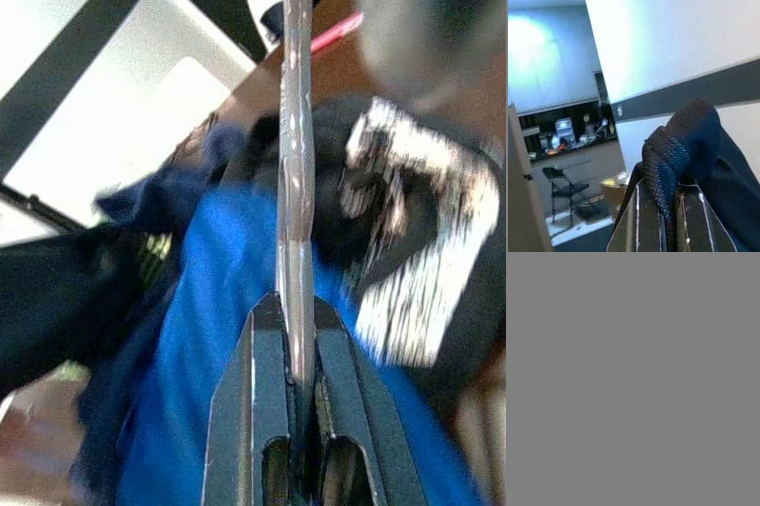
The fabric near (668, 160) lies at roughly 8.9 centimetres from the camera.
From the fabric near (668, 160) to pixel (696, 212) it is 1.7 centimetres.
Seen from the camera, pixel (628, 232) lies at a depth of 7.3 centimetres.
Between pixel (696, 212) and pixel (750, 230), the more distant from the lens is pixel (750, 230).
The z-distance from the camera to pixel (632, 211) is 7.8 centimetres.
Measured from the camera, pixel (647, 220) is 7.6 centimetres away.
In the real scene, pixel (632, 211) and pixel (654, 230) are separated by 0.7 centimetres, point to point.
